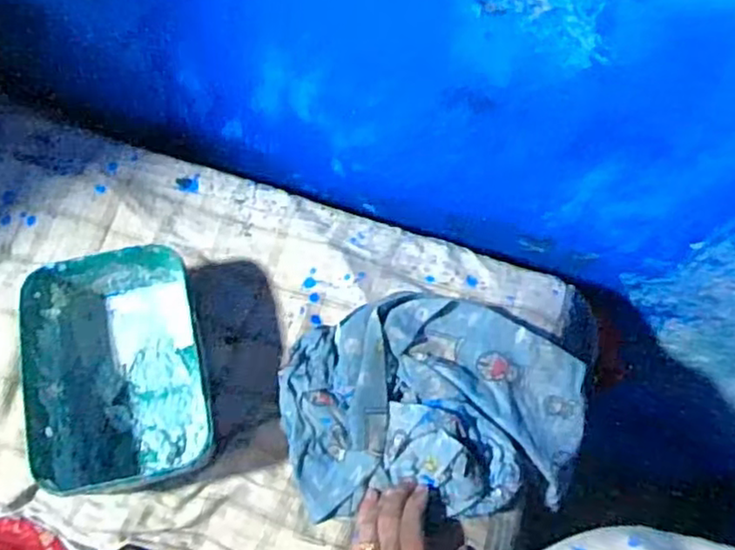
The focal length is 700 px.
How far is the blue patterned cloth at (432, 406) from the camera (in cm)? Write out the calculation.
Edge pixels: (278, 402), (585, 402)
True span: about 27.5 cm
Span in the image = 585 - 278 = 307 px
Distance = focal length * true span / span in the image = 700 * 27.5 / 307 = 62.7 cm
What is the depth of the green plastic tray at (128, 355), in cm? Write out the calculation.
Edge pixels: (118, 249), (118, 490)
True span: about 21.0 cm
Span in the image = 490 - 249 = 241 px
Distance = focal length * true span / span in the image = 700 * 21.0 / 241 = 61.0 cm
